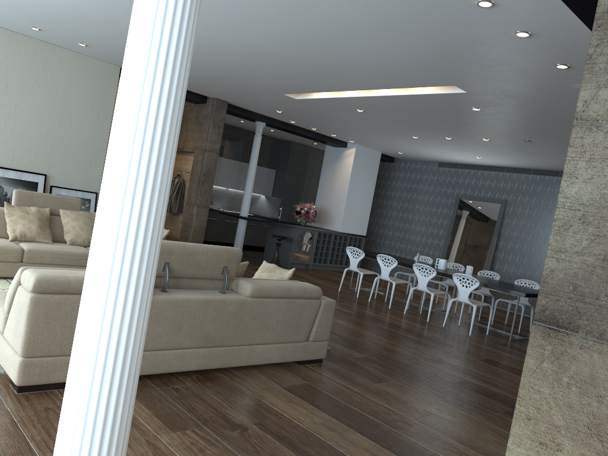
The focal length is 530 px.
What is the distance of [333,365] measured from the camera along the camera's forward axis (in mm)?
4752

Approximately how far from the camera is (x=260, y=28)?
5.14m

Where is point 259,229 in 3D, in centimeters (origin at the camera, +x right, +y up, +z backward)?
(-115, -4, -1347)

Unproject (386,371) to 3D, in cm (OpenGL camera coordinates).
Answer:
(76, -133, -487)

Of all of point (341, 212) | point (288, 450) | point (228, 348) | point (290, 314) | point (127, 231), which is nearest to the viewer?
point (127, 231)

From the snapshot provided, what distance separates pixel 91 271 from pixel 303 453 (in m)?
2.06

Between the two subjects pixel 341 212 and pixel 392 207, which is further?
pixel 392 207

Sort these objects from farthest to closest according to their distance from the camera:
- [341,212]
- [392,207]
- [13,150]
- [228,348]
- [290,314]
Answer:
[392,207]
[341,212]
[13,150]
[290,314]
[228,348]

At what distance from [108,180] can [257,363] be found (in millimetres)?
3132

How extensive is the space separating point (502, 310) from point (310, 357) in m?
7.43

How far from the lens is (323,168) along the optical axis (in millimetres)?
12817

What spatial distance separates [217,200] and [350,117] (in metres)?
5.52

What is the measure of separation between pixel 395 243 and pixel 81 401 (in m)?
12.3

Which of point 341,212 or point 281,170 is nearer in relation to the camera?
point 341,212

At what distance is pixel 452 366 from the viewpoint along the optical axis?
5.52 m

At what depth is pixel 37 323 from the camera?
9.94ft

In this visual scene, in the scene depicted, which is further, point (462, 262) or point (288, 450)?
point (462, 262)

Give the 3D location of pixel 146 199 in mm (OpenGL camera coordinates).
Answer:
(-393, 72, -1312)

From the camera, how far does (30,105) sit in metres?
7.48

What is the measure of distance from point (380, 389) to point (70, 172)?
19.6 ft

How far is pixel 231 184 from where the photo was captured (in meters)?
13.2

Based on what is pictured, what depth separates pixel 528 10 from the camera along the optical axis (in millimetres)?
3689

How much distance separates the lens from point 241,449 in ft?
9.39
